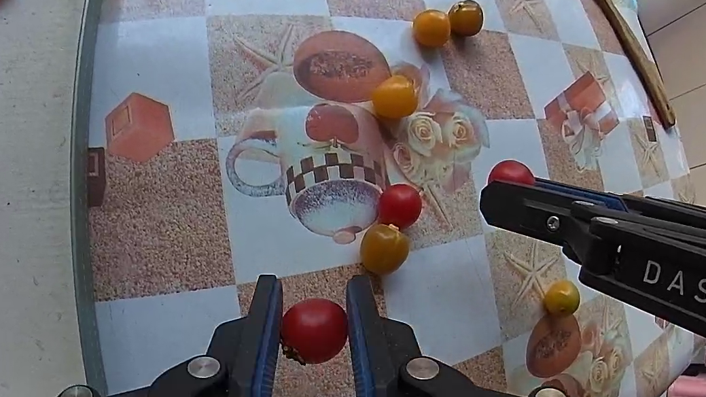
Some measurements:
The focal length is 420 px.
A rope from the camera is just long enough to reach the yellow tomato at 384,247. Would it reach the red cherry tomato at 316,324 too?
yes
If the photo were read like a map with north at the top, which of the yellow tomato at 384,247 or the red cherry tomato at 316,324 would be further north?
the yellow tomato
